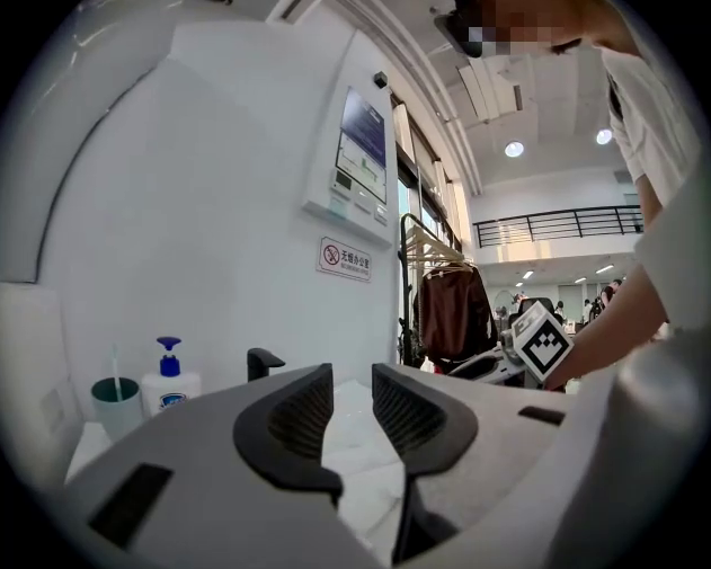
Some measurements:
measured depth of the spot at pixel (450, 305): 116.5 cm
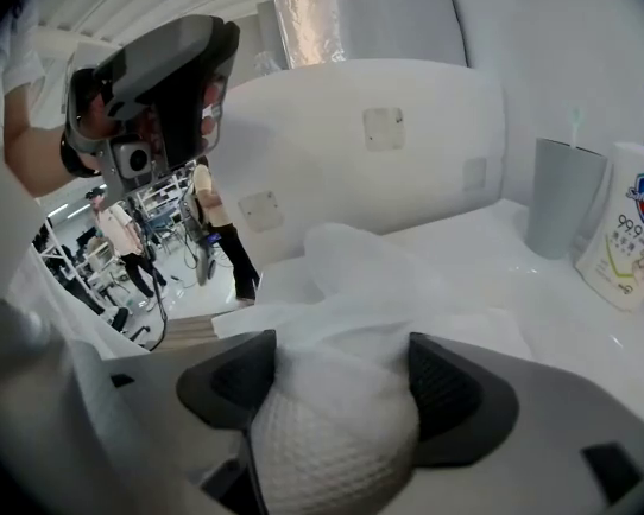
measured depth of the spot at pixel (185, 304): 146.9 cm
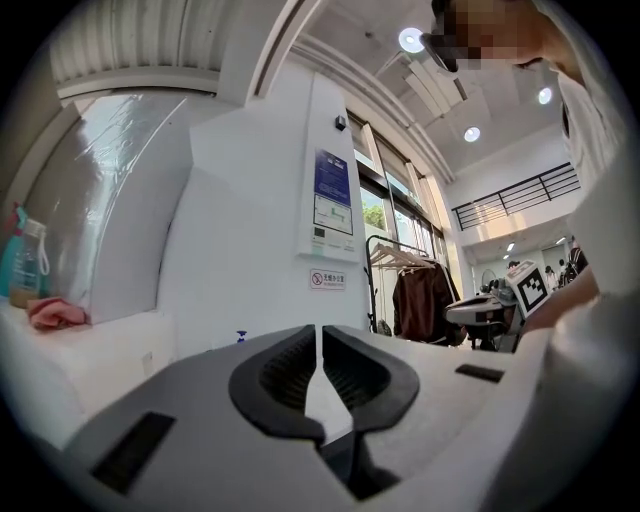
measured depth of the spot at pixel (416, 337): 111.0 cm
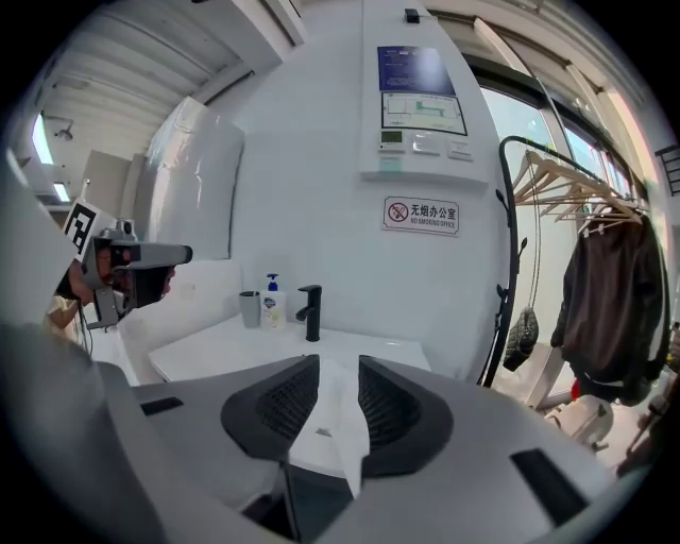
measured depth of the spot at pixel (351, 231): 53.2 cm
